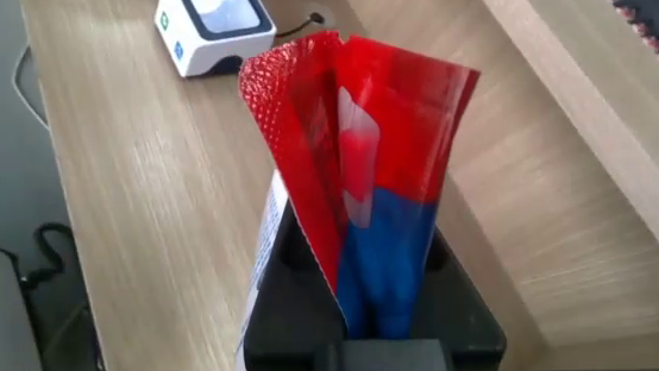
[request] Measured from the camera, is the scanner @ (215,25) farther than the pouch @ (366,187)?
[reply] yes
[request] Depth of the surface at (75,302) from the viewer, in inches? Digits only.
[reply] 34.2
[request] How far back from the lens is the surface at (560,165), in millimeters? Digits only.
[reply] 439
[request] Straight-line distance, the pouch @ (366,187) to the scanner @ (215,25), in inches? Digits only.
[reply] 16.6
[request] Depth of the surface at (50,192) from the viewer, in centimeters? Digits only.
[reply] 94.7
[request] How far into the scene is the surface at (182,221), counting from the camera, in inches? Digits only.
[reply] 14.3
